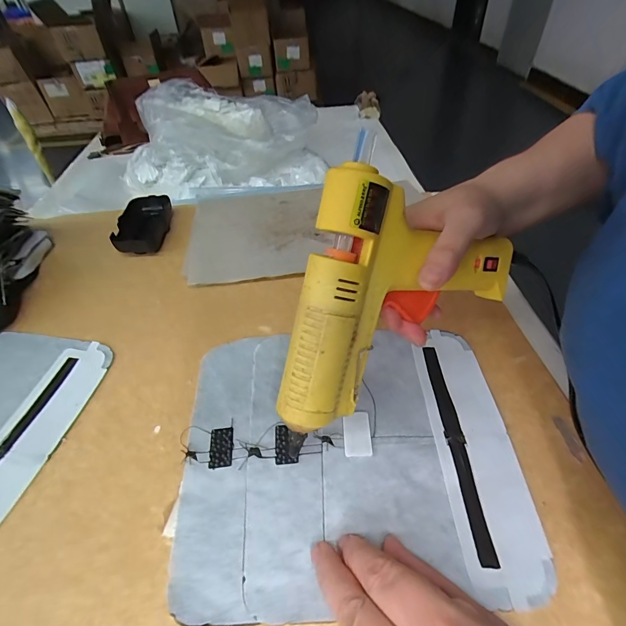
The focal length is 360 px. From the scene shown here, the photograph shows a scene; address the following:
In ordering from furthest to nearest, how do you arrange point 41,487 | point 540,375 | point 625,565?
point 540,375, point 41,487, point 625,565

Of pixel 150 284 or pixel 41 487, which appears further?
pixel 150 284

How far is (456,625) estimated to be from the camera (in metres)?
0.138

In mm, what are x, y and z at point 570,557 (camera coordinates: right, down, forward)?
(148, 141, 205)

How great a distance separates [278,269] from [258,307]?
53 mm

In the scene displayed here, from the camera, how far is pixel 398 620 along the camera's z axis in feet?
0.488

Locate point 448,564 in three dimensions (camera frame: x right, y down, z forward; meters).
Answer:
(0.077, 0.142, 0.201)

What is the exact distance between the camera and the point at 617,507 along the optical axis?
0.724ft

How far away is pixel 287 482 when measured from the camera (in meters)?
0.239

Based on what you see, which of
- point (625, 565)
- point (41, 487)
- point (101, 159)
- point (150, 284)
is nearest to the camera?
point (625, 565)

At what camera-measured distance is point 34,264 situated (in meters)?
0.396

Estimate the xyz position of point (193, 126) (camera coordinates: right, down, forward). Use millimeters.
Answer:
(-205, -320, 612)

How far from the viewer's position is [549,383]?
0.284 metres

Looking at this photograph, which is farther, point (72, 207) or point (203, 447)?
point (72, 207)

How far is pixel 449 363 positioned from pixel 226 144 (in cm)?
50.4

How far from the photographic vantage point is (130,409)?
287mm

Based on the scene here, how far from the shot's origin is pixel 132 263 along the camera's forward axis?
414mm

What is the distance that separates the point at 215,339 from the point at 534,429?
26.9 cm

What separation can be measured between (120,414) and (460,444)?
25.9 centimetres

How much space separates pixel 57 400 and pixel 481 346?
359mm

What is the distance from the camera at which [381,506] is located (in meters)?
0.224

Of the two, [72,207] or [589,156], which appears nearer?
[589,156]

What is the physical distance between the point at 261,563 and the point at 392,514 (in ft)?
0.274
